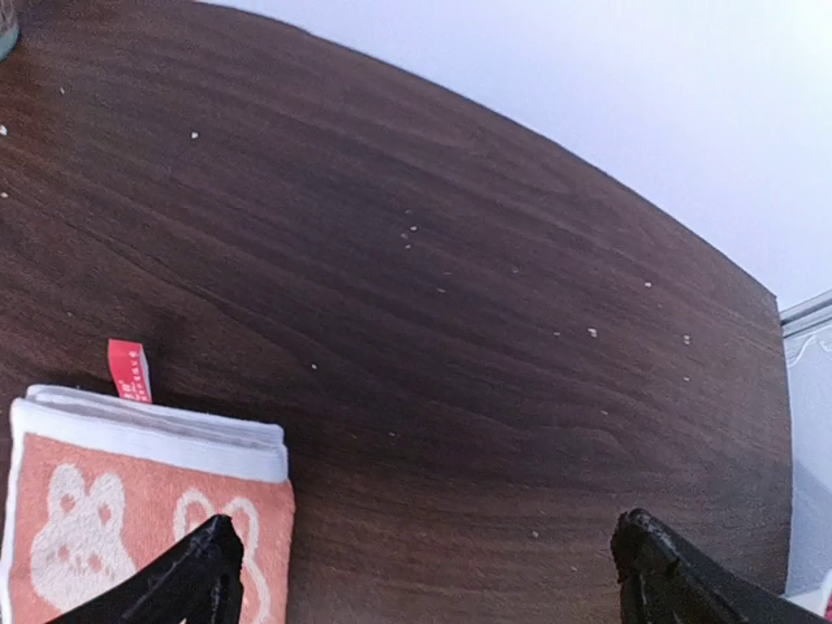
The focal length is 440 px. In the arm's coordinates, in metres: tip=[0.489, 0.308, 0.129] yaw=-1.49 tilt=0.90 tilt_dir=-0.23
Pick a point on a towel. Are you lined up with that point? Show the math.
Towel: pixel (113, 477)
Going straight down, the gripper lands at: (345, 520)
Gap right in the image ~ -0.103 m
Gap up in the image ~ 0.008 m
Image right, in the arm's axes = (cos(yaw), sin(yaw)) = (cos(-1.49), sin(-1.49)) = (0.081, -0.997)
Image up, in the arm's axes = (-sin(yaw), cos(yaw)) = (0.997, 0.081)
Move = gap right * image right + gap up * image up = -0.103 * (0.081, -0.997) + 0.008 * (0.997, 0.081) = (0.000, 0.103) m
Goal = tip + move = (0.489, 0.308) + (0.000, 0.103) = (0.489, 0.411) m
Distance to move = sqrt(0.000**2 + 0.103**2) = 0.103 m
Lined up (within 0.02 m)? 0.103 >= 0.02, so no
